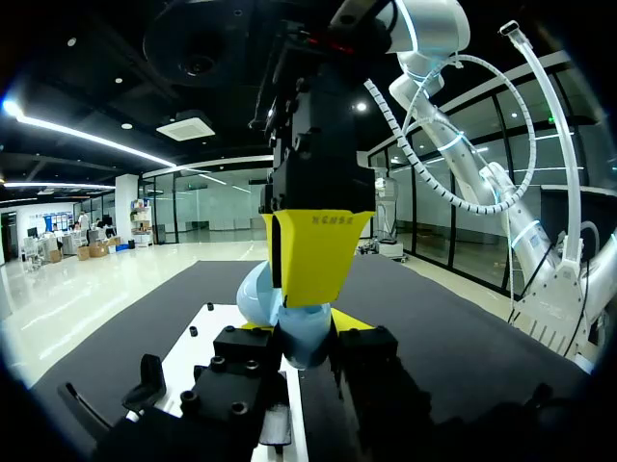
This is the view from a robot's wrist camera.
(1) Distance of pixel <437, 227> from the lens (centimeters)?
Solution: It's about 280.7 cm away.
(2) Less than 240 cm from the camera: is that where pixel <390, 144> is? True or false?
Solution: false
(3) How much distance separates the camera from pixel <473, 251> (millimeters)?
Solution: It's roughly 2049 mm from the lens.
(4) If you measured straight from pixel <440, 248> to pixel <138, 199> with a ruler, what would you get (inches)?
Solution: Straight line: 289.4 in.
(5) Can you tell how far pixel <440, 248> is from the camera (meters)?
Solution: It's 2.727 m away.
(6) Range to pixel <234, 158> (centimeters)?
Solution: Roughly 479.0 cm.
